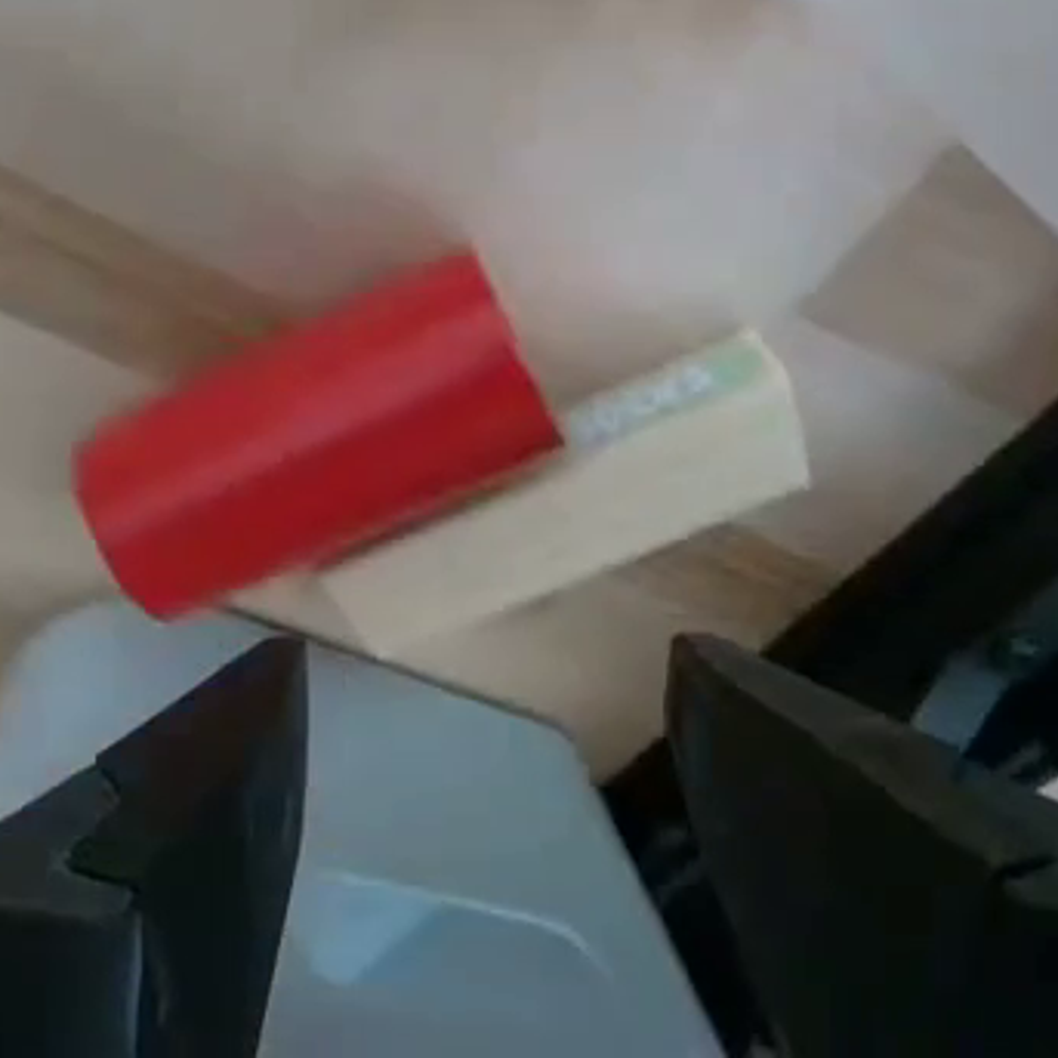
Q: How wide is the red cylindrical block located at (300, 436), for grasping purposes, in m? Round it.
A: Maybe 0.03 m.
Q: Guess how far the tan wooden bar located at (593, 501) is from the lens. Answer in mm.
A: 158 mm, roughly.
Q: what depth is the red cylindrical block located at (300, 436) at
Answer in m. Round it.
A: 0.13 m.
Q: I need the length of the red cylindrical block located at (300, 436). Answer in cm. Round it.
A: around 6 cm
